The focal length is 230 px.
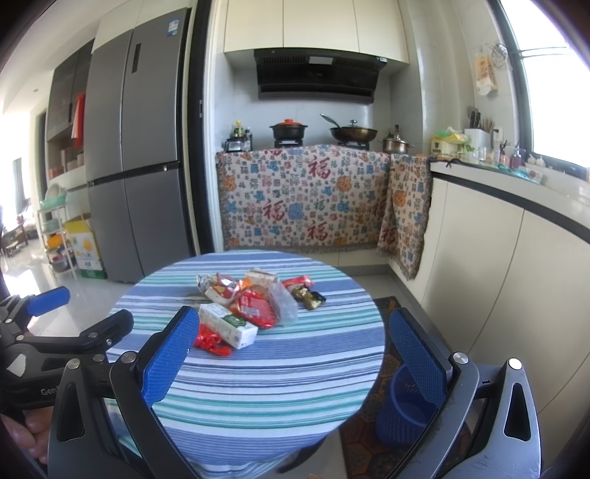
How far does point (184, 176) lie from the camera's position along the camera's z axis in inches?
42.92

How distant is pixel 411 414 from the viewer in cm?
52.3

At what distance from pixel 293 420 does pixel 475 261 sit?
2.400 ft

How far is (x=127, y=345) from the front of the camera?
13.55 inches

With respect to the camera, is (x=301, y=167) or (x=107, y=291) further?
(x=107, y=291)

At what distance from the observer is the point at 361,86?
4.237 feet

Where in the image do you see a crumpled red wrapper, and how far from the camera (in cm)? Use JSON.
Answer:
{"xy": [210, 341], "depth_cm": 35.8}

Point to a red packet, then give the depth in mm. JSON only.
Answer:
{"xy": [254, 311], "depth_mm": 409}

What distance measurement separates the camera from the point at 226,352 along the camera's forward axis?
0.34 m

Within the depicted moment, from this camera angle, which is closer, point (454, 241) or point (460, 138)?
point (454, 241)

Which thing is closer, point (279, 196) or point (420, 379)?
point (420, 379)

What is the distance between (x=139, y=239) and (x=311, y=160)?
3.792 ft

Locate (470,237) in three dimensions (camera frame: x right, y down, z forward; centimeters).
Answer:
(62.0, -2.5, 60.9)

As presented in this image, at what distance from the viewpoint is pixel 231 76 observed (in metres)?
1.27

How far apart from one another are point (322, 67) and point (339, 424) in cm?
179.5

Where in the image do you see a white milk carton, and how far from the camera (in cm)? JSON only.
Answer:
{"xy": [229, 326], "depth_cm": 36.2}

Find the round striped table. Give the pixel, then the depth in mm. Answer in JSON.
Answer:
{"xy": [288, 368], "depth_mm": 327}

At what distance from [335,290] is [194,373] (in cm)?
37.2

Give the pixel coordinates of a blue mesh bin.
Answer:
[408, 411]

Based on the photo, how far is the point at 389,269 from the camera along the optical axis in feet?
4.52

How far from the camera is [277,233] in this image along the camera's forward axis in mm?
1258

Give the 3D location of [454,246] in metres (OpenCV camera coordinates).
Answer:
(0.622, 0.006, 0.708)
